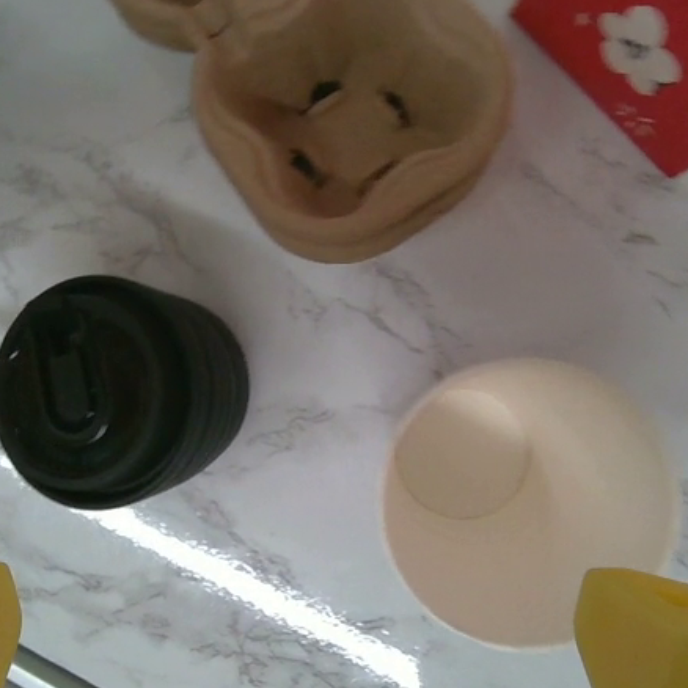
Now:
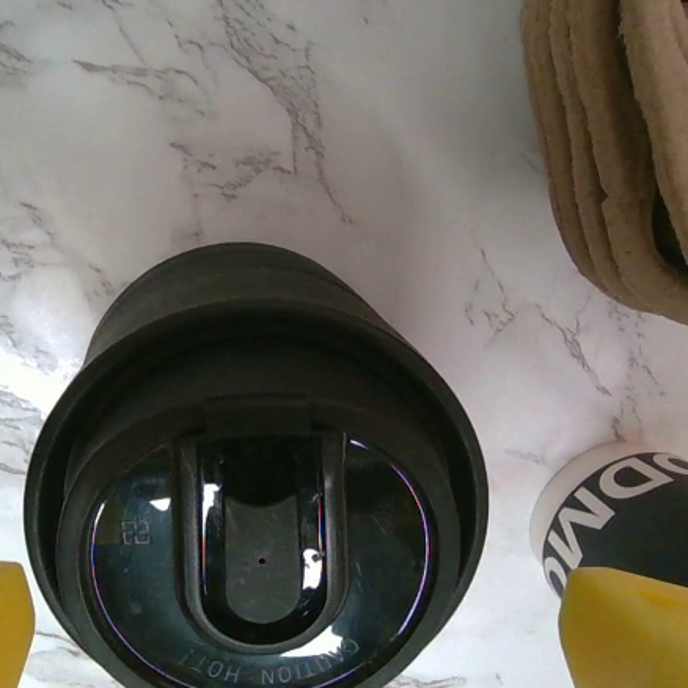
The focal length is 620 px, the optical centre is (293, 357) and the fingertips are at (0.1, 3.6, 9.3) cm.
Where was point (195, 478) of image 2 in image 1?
[35, 346]
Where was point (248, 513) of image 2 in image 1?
[58, 360]
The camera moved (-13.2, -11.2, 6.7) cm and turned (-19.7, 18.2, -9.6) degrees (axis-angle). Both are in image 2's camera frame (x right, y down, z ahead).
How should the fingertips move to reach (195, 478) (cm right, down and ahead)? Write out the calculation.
Same point in image 1: (35, 346)
Lens distortion: small
Corrected for the turn = (35, 346) rotated by (19.7, -18.2, 9.6) degrees = (-256, 12)
Parallax in y = 12 − 478 = -466 px
Pixels from centre = 12 − 357 = -345 px
Depth = (focal length × move down − pixels from centre × move ahead) / parallax = (620 × (-11.2) − (-345) × 6.7) / (-466) = (-6944 − (-2311.5)) / (-466) = -4632.5 / (-466) = 9.9 cm
Right of the camera = (x − centre x) × depth / focal length = (195 − 293) × 9.9 / 620 = -1.6 cm
Down from the camera = (y − centre y) × depth / focal length = (478 − 357) × 9.9 / 620 = 1.9 cm
Offset = (right, down, depth) − fingertips = (-1.6, 1.9, 9.9) − (0.1, 3.6, 9.3) = (-1.7, -1.7, 0.6) cm
Between the fingers? maybe
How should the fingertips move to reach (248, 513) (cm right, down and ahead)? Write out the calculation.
Same point in image 1: (58, 360)
Lens distortion: small
Corrected for the turn = (58, 360) rotated by (19.7, -18.2, 9.6) degrees = (-218, 40)
Parallax in y = 40 − 513 = -473 px
Pixels from centre = 40 − 357 = -317 px
Depth = (focal length × move down − pixels from centre × move ahead) / parallax = (620 × (-11.2) − (-317) × 6.7) / (-473) = (-6944 − (-2123.9)) / (-473) = -4820.1 / (-473) = 10.2 cm
Right of the camera = (x − centre x) × depth / focal length = (248 − 293) × 10.2 / 620 = -0.7 cm
Down from the camera = (y − centre y) × depth / focal length = (513 − 357) × 10.2 / 620 = 2.6 cm
Offset = (right, down, depth) − fingertips = (-0.7, 2.6, 10.2) − (0.1, 3.6, 9.3) = (-0.8, -1.0, 0.9) cm
Between the fingers? maybe
